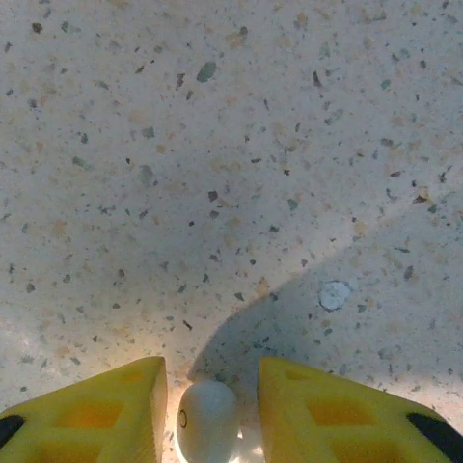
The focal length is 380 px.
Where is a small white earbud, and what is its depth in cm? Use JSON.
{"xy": [206, 420], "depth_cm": 8.8}
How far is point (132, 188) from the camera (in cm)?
9.3
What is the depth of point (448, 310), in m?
0.10
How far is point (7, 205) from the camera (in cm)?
9.3
